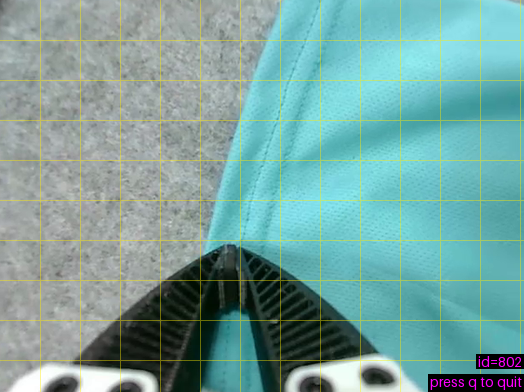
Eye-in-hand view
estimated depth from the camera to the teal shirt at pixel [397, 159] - 13 centimetres
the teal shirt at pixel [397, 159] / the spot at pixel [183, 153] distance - 7 centimetres
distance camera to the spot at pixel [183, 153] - 14 centimetres
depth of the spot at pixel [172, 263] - 14 centimetres
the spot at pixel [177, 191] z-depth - 14 centimetres
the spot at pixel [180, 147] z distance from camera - 14 centimetres
